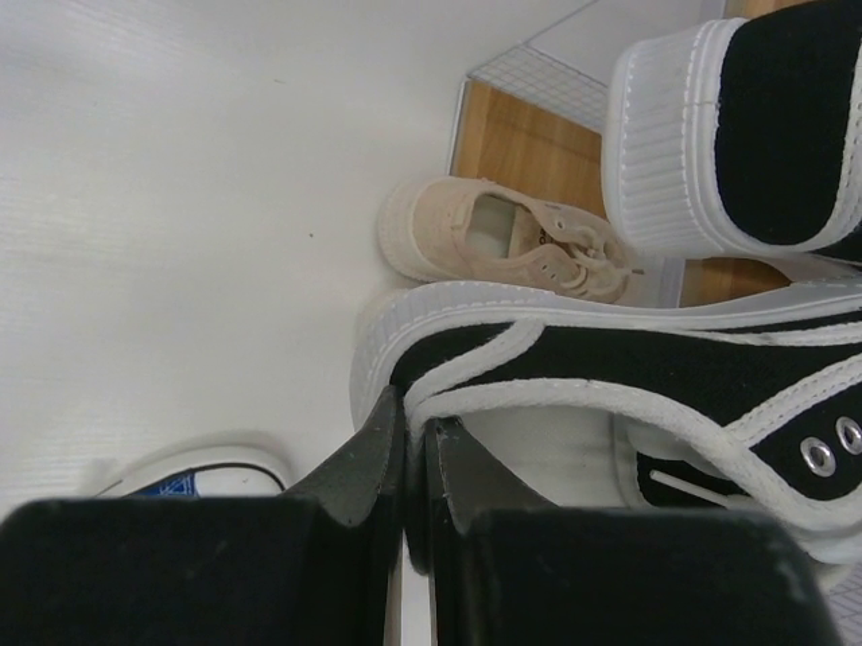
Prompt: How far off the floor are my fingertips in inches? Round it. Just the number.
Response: 11

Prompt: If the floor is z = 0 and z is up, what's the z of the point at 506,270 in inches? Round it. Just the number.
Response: 3

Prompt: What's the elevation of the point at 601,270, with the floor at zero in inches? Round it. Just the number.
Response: 4

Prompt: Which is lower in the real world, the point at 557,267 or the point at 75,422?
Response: point at 75,422

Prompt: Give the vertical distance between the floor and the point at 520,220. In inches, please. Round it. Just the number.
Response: 3

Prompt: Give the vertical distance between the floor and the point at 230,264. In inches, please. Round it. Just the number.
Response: 0

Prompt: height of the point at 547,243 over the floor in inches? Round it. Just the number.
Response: 4

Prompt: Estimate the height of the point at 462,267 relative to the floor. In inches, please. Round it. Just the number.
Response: 3

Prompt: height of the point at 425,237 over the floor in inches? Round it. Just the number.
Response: 3

